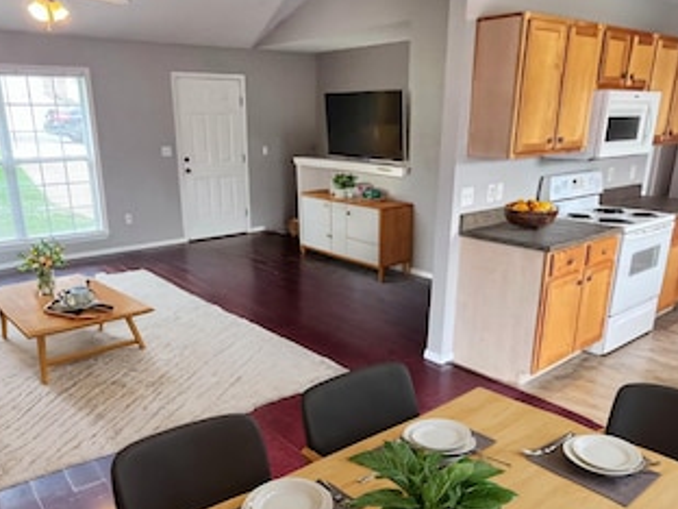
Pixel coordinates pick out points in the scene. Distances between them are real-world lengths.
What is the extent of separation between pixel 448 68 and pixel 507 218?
1.04 m

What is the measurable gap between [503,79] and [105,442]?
2.92 metres

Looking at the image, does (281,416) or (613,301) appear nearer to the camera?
(281,416)

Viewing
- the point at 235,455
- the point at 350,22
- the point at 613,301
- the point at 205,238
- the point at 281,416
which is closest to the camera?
the point at 235,455

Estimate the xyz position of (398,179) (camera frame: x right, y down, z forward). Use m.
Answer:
(0.59, -0.73, 6.12)

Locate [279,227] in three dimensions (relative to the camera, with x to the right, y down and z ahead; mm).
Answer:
(-848, -342, 8210)

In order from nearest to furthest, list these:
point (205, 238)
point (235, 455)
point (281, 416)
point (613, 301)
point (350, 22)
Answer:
point (235, 455) < point (281, 416) < point (613, 301) < point (350, 22) < point (205, 238)

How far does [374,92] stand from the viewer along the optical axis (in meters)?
6.53

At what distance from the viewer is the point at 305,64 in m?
7.97

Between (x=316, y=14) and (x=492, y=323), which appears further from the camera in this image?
(x=316, y=14)

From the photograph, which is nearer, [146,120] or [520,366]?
[520,366]

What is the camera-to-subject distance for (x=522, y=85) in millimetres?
3429

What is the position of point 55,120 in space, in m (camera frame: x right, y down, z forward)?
(-3.05, -1.40, 6.33)

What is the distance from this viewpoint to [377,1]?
563 centimetres

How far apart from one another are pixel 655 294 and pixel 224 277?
12.5 feet

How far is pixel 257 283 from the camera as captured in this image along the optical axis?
5713 millimetres

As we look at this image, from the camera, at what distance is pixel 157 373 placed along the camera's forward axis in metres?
3.73

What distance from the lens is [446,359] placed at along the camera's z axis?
397cm

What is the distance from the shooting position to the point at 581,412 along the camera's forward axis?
10.9 ft

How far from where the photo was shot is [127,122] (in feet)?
22.0

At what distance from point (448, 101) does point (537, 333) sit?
1.48m

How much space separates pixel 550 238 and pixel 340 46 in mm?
4420

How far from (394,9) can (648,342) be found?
11.6 ft
